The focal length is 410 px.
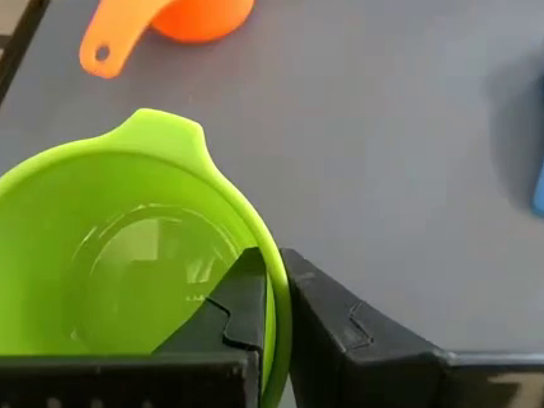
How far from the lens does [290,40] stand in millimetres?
276

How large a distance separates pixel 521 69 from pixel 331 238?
0.17 m

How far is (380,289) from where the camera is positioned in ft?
0.69

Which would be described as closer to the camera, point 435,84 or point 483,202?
point 483,202

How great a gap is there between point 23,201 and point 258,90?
0.18m

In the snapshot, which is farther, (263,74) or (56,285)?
(263,74)

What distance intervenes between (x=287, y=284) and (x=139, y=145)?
4.7 cm

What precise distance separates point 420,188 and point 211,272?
0.488ft

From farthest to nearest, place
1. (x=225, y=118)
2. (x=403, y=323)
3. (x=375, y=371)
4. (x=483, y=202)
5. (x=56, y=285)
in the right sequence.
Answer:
(x=225, y=118)
(x=483, y=202)
(x=403, y=323)
(x=56, y=285)
(x=375, y=371)

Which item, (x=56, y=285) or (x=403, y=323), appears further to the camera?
(x=403, y=323)

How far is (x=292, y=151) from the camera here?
0.791 feet

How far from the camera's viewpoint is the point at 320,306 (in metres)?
0.07

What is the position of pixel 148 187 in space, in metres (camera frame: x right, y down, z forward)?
(-0.035, -0.005, 0.115)

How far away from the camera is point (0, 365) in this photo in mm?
34

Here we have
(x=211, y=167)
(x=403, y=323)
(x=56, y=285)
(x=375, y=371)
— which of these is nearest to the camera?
(x=375, y=371)

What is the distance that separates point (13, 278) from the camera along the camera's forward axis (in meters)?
0.11

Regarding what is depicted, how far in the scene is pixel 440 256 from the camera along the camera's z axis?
0.22 m

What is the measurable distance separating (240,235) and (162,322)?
0.04 metres

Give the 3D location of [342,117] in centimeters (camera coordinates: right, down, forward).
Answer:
(4.2, -5.2, 25.1)

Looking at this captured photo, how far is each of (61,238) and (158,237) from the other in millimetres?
28

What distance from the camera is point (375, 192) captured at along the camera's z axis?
23.1cm

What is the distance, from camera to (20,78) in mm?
261

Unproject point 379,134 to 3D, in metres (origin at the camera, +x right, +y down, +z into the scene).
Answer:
(0.062, -0.041, 0.246)
